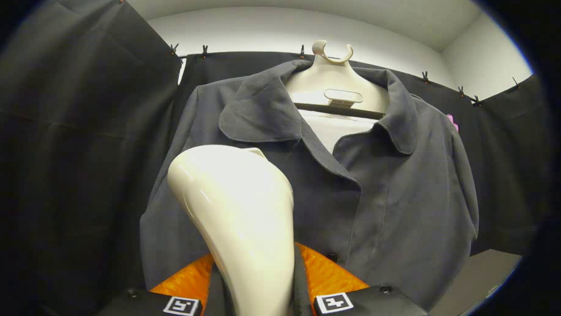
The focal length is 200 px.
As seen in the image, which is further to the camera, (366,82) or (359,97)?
(366,82)

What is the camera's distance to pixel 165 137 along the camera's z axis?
2.944 ft

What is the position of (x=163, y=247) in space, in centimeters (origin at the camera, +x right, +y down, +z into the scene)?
(-11.6, 10.3, 15.9)

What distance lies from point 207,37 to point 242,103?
1.537m

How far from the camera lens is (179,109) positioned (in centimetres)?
98.2

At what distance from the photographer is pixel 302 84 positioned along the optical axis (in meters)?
0.261

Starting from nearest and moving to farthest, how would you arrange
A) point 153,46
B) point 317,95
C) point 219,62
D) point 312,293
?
point 312,293 < point 317,95 < point 153,46 < point 219,62

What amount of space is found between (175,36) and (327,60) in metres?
1.732

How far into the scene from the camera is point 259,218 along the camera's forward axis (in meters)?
0.109

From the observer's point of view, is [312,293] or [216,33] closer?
[312,293]

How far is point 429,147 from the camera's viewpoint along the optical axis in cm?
22.3

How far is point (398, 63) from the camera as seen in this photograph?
1279 mm

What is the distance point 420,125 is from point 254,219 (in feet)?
0.861

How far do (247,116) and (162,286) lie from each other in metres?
0.198

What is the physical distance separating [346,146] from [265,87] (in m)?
0.121

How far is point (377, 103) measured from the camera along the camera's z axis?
0.246 meters

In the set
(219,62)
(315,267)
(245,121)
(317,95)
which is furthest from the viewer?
(219,62)

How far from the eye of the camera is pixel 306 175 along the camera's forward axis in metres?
0.201

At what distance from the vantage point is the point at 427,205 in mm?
202

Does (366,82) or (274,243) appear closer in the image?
(274,243)

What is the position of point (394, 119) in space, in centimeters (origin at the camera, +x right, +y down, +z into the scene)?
(12.8, -5.0, 19.6)

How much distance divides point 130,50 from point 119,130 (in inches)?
16.20

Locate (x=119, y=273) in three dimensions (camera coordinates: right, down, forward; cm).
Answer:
(-58.4, 49.2, 44.0)
